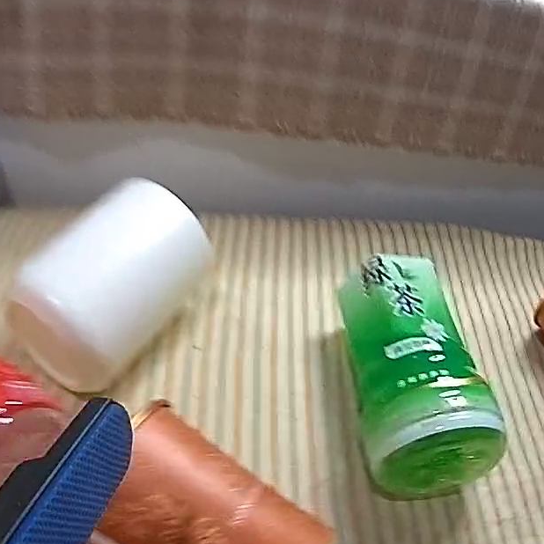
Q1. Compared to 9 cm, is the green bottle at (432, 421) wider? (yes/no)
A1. no

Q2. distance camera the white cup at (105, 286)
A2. 22.1 cm

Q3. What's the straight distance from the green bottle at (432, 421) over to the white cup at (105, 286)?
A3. 15.2 cm

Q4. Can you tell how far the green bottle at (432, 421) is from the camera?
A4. 21.2 cm

